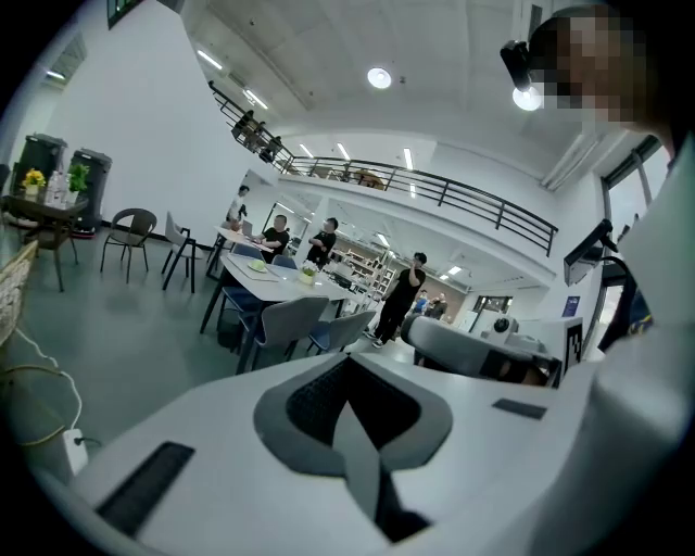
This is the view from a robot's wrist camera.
closest between the spot at pixel <455, 316> and the spot at pixel <280, 251> = The spot at pixel <280, 251>
the spot at pixel <480, 169> camera range = 2.78 meters
the spot at pixel <369, 126> distance from the spot at pixel <480, 169> = 3.22 meters
